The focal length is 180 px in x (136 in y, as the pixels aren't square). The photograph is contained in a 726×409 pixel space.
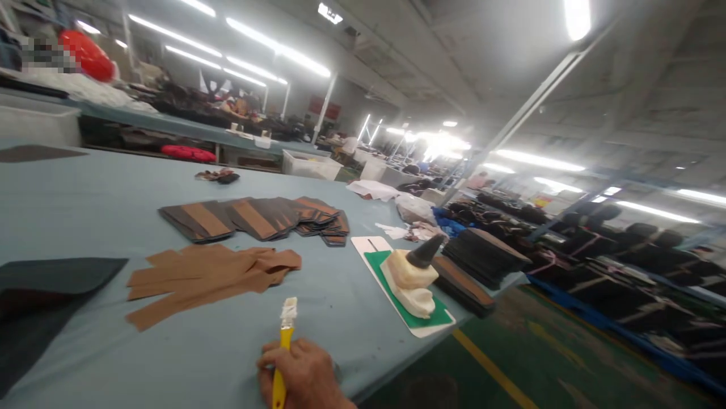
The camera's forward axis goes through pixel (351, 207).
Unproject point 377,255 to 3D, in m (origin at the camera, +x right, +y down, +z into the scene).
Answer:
(0.091, 0.224, 0.636)

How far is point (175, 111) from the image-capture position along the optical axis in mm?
1917

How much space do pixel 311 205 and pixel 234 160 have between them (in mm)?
2717

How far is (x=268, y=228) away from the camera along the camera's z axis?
590 mm

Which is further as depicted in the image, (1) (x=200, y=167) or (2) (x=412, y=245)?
(1) (x=200, y=167)

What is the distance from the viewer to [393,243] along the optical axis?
2.552 ft

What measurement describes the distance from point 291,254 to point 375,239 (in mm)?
354

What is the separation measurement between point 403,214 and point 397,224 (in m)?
0.102

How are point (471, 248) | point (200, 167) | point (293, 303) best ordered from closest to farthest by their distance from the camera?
point (293, 303), point (471, 248), point (200, 167)

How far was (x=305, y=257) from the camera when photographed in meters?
0.543

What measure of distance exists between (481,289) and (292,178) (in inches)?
44.07

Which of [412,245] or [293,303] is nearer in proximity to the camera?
[293,303]

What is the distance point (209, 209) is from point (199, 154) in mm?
1651

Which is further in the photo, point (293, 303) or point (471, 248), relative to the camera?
point (471, 248)

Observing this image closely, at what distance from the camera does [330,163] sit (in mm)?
2428

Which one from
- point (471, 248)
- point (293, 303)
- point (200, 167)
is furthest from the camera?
point (200, 167)

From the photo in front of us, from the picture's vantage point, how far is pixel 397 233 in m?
0.854

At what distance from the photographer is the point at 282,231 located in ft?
1.970

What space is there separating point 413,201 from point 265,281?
925 millimetres

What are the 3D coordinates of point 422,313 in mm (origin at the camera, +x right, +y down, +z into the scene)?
(172, 343, 437)

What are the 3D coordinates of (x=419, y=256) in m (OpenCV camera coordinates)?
(0.185, 0.176, 0.491)

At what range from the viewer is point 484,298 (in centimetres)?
52.9

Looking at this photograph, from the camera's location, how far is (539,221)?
2.964 metres
